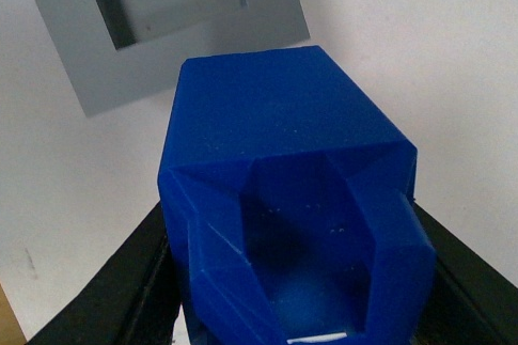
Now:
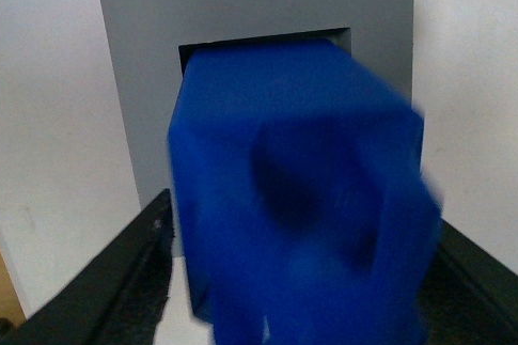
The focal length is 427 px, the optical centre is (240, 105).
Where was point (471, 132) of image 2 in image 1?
[385, 44]
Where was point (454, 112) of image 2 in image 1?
[366, 25]
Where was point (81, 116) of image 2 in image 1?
[23, 54]
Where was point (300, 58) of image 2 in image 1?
moved
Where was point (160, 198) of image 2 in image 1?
on the gripper
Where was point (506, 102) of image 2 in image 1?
[412, 12]
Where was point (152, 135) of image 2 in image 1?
[60, 4]
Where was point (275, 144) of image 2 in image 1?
moved
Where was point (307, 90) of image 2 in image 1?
moved
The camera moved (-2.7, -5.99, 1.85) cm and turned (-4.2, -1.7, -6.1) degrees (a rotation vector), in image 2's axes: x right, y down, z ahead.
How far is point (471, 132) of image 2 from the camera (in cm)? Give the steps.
Same point in image 1: (385, 44)
Lens distortion: small
Without the rotation = (385, 44) rotated by (4.2, 1.7, 6.1) degrees = (409, 28)
Parallax in y = 28 − 132 = -104 px
Pixels from centre = 28 − 105 = -77 px
Depth = (focal length × move down − pixels from centre × move ahead) / parallax = (427 × (-5.99) − (-77) × 1.85) / (-104) = (-2557.73 − (-142.45)) / (-104) = -2415.28 / (-104) = 23.2 cm
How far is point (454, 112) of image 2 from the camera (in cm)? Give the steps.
Same point in image 1: (366, 25)
Lens distortion: small
Without the rotation = (366, 25) rotated by (4.2, 1.7, 6.1) degrees = (392, 6)
Parallax in y = 6 − 112 = -106 px
Pixels from centre = 6 − 105 = -99 px
Depth = (focal length × move down − pixels from centre × move ahead) / parallax = (427 × (-5.99) − (-99) × 1.85) / (-106) = (-2557.73 − (-183.15)) / (-106) = -2374.58 / (-106) = 22.4 cm
